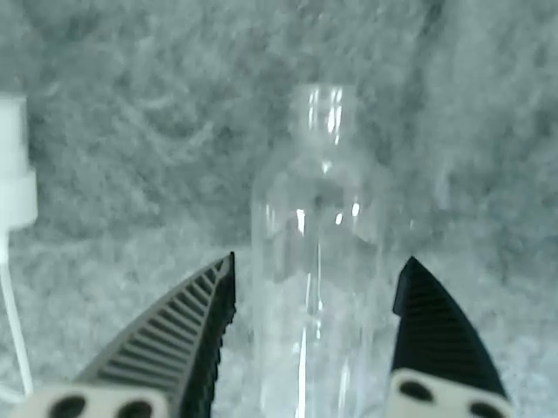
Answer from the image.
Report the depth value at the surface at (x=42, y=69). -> about 0.103 meters
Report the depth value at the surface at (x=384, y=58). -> about 0.112 meters
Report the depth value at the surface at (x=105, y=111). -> about 0.110 meters
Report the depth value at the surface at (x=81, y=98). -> about 0.108 meters
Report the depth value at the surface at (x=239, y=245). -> about 0.134 meters
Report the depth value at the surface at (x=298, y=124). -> about 0.118 meters
